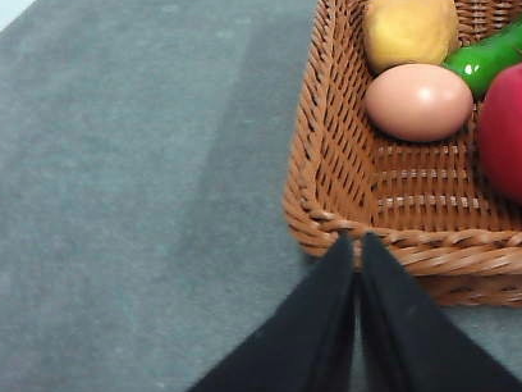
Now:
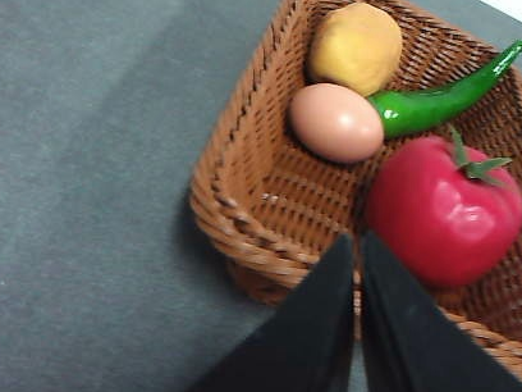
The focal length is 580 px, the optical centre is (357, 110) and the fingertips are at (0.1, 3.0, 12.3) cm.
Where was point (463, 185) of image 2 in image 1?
out of view
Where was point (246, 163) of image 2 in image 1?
[340, 178]
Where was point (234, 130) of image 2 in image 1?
[308, 149]
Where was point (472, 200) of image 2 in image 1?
out of view
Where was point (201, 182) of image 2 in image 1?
[292, 210]
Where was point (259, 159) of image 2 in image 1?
[354, 170]
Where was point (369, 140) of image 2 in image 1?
[457, 102]
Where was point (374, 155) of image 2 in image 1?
[470, 116]
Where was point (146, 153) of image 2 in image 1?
[254, 212]
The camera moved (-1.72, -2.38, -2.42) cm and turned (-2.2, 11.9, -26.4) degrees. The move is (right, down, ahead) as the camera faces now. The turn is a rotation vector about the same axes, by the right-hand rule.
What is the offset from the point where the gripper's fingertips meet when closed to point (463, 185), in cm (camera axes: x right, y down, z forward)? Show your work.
In image 1: out of view, so can't triangulate
Depth by eye ≈ 28.1 cm
Right of the camera = (x − centre x) × depth / focal length = (463 − 357) × 28.1 / 580 = 5.1 cm
Down from the camera = (y − centre y) × depth / focal length = (185 − 110) × 28.1 / 580 = 3.6 cm
From the fingertips = (right, down, depth) − fingertips = (5.1, 3.6, 28.1) − (0.1, 3.0, 12.3) = (5.0, 0.6, 15.8) cm
Between the fingers? no
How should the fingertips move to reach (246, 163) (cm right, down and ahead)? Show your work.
In image 1: (340, 178)
Lens distortion: small
Corrected for the turn = (340, 178) rotated by (2.2, -11.9, 26.4) degrees = (197, 115)
Disparity in x = 197 − 246 = -49 px
Pixels from centre = 197 − 357 = -160 px
Depth = (focal length × move right − pixels from centre × move ahead) / disparity = (580 × (-1.72) − (-160) × (-2.42)) / (-49) = (-997.6 − 387.2) / (-49) = -1384.8 / (-49) = 28.3 cm
Right of the camera = (x − centre x) × depth / focal length = (246 − 357) × 28.3 / 580 = -5.4 cm
Down from the camera = (y − centre y) × depth / focal length = (163 − 110) × 28.3 / 580 = 2.6 cm
From the fingertips = (right, down, depth) − fingertips = (-5.4, 2.6, 28.3) − (0.1, 3.0, 12.3) = (-5.5, -0.4, 16.0) cm
Between the fingers? no
